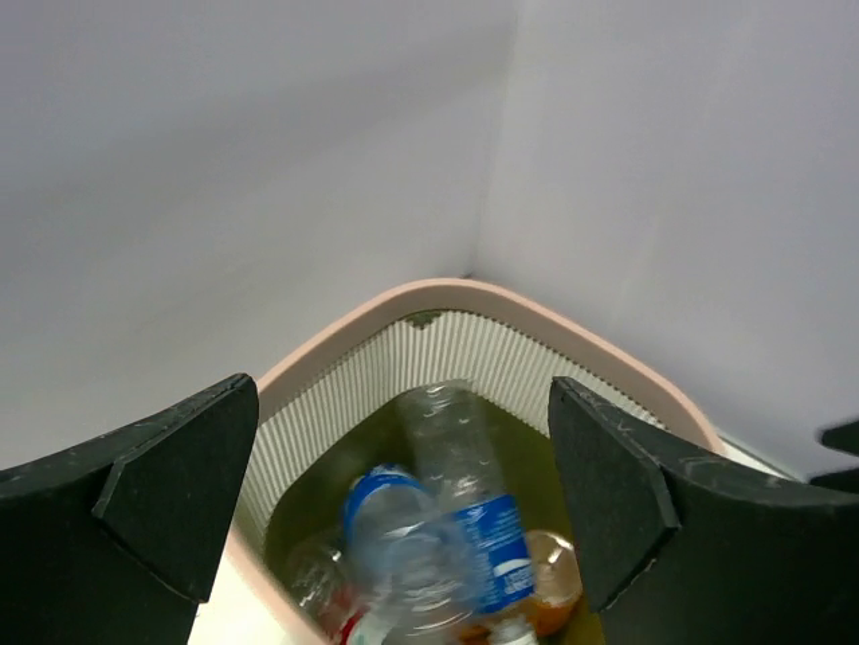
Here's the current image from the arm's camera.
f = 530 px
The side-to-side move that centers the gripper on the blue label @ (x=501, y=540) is six centimetres to the right.
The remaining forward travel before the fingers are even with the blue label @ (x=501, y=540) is three centimetres.
